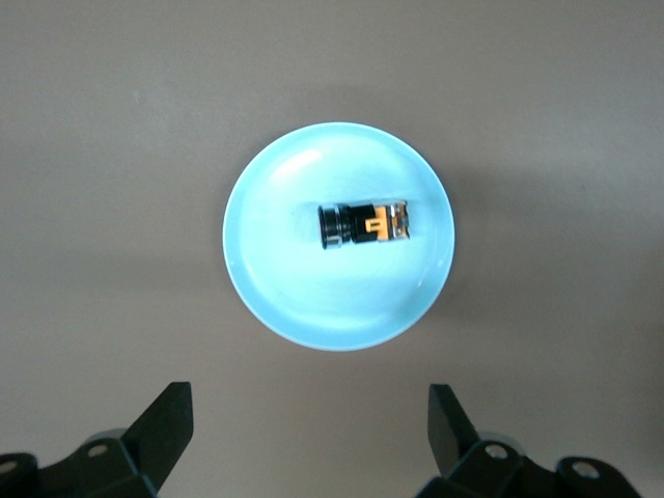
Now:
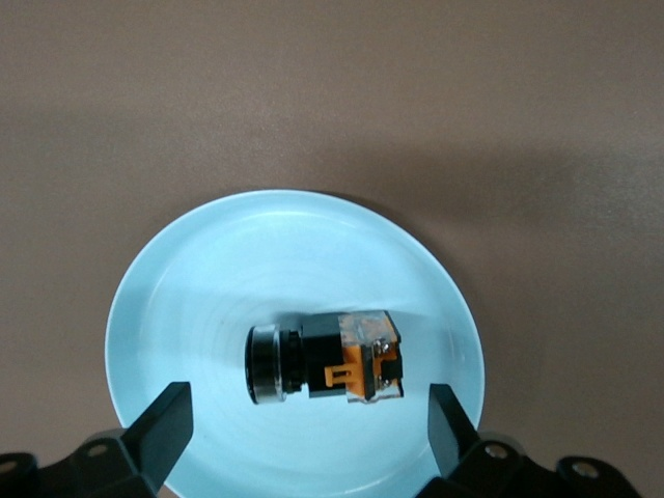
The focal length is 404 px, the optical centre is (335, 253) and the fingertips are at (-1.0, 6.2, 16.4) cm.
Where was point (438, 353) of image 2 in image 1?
[426, 221]
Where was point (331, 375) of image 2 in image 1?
[369, 225]
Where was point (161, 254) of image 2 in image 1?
[258, 168]
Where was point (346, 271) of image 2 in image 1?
[370, 175]
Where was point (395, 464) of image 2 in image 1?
[404, 295]
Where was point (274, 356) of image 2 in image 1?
[336, 219]
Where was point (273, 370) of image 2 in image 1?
[336, 227]
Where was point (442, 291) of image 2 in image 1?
[427, 182]
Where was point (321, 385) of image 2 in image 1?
[363, 231]
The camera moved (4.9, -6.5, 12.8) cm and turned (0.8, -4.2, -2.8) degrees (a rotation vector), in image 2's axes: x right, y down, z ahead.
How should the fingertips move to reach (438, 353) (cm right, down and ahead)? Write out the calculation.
In image 1: (426, 221)
Lens distortion: small
Without the rotation = (426, 221) rotated by (-0.8, 4.2, 2.8) degrees = (459, 231)
Parallax in y = 231 - 353 = -122 px
Pixels from centre = 231 - 253 = -22 px
Depth = (focal length · move down - pixels from centre · move ahead) / parallax = (404 · (-6.5) - (-22) · 12.8) / (-122) = (-2626 - (-281.6)) / (-122) = -2344.4 / (-122) = 19.2 cm
Right of the camera = (x - centre x) · depth / focal length = (438 - 335) · 19.2 / 404 = 4.9 cm
Down from the camera = (y - centre y) · depth / focal length = (353 - 253) · 19.2 / 404 = 4.8 cm
From the fingertips = (right, down, depth) - fingertips = (4.9, 4.8, 19.2) - (-1.0, 6.2, 16.4) = (5.9, -1.4, 2.8) cm
Between the fingers? no
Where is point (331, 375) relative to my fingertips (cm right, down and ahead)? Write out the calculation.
In image 1: (369, 225)
Lens distortion: small
Without the rotation = (369, 225) rotated by (-0.8, 4.2, 2.8) degrees = (400, 233)
Parallax in y = 233 - 375 = -142 px
Pixels from centre = 233 - 253 = -20 px
Depth = (focal length · move down - pixels from centre · move ahead) / parallax = (404 · (-6.5) - (-20) · 12.8) / (-142) = (-2626 - (-256)) / (-142) = -2370 / (-142) = 16.7 cm
Right of the camera = (x - centre x) · depth / focal length = (331 - 335) · 16.7 / 404 = -0.2 cm
Down from the camera = (y - centre y) · depth / focal length = (375 - 253) · 16.7 / 404 = 5.0 cm
From the fingertips = (right, down, depth) - fingertips = (-0.2, 5.0, 16.7) - (-1.0, 6.2, 16.4) = (0.8, -1.2, 0.3) cm
Between the fingers? maybe
